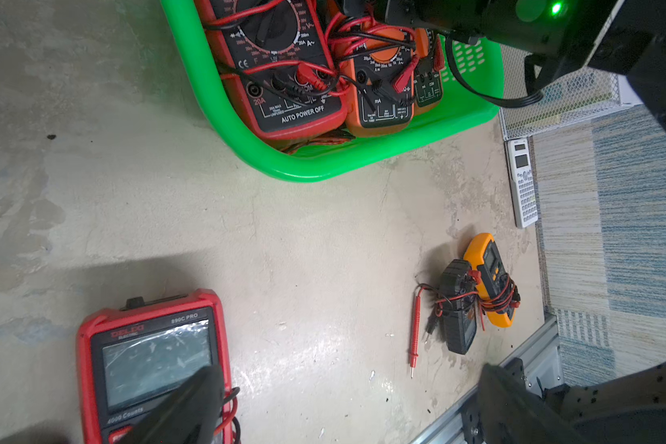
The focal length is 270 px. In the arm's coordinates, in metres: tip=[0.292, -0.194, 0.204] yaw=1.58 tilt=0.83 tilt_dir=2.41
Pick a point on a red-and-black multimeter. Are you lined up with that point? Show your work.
Red-and-black multimeter: at (146, 344)
Going straight down, the gripper lands at: (231, 304)
Offset right in the image: about -0.060 m
Offset up in the image: about -0.012 m
Image right, in the arm's axes = (cos(yaw), sin(yaw)) = (cos(1.58), sin(1.58)) = (-0.009, 1.000)
Image up, in the arm's axes = (-sin(yaw), cos(yaw)) = (-1.000, -0.009)
Move = offset right * image right + offset up * image up = -0.060 * (-0.009, 1.000) + (-0.012) * (-1.000, -0.009) = (0.013, -0.060) m
New position = tip + move = (0.292, -0.194) + (0.013, -0.060) = (0.305, -0.254) m
Distance to move = sqrt(0.013^2 + (-0.060)^2) = 0.061 m
Lined up (within 0.02 m)? 0.061 >= 0.02, so no
